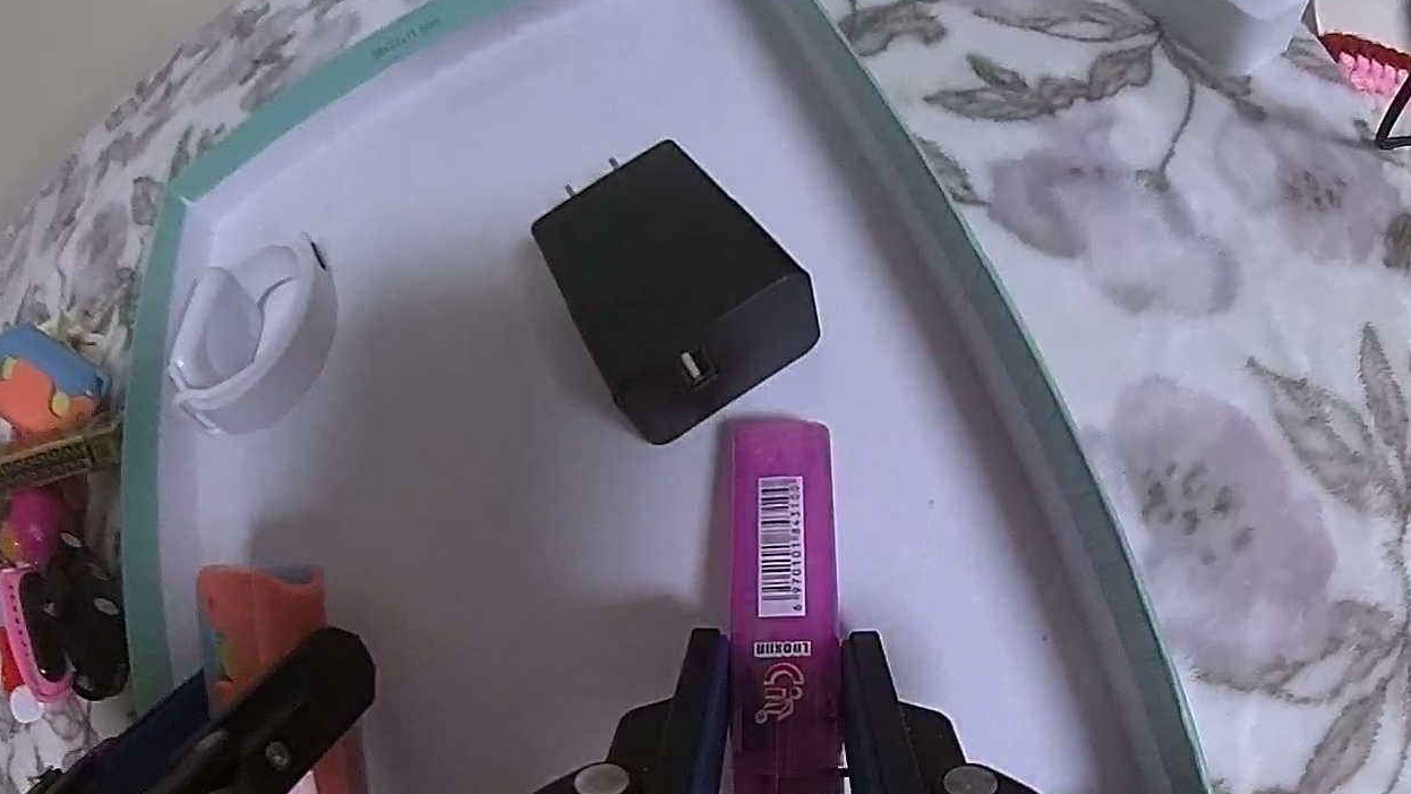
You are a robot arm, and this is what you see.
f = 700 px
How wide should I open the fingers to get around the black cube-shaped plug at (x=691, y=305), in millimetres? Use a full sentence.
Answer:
Edge to edge, the black cube-shaped plug at (x=691, y=305) spans 40 mm.
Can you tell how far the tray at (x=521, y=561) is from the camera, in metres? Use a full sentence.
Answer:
The camera sees the tray at (x=521, y=561) at a depth of 0.147 m.
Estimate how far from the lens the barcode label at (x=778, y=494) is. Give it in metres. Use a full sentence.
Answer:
From where the picture was taken, the barcode label at (x=778, y=494) is about 0.131 m away.
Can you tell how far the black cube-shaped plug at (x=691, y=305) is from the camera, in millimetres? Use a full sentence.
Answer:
From where the picture was taken, the black cube-shaped plug at (x=691, y=305) is about 124 mm away.
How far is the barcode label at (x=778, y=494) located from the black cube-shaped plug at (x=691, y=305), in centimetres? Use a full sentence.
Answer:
Measured in 3D, the distance from the barcode label at (x=778, y=494) to the black cube-shaped plug at (x=691, y=305) is 3.9 cm.
